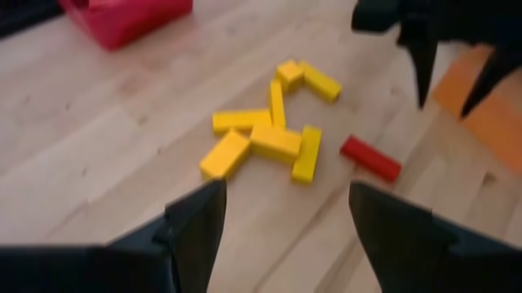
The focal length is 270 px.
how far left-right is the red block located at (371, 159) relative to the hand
Right by 4.9 inches.
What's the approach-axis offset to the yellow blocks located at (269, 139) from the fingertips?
8.0 inches.
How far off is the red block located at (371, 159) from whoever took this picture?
13.1 inches.
